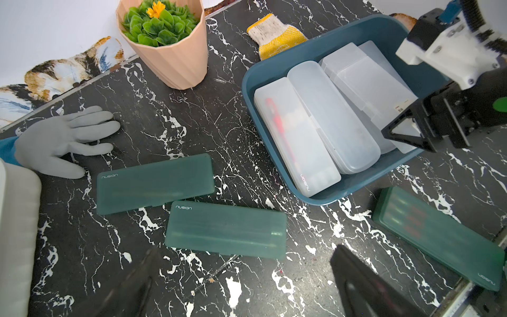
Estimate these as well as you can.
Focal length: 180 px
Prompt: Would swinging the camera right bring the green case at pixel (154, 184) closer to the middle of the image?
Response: no

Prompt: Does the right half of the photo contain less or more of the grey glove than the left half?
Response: less

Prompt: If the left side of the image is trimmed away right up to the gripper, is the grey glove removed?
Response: yes

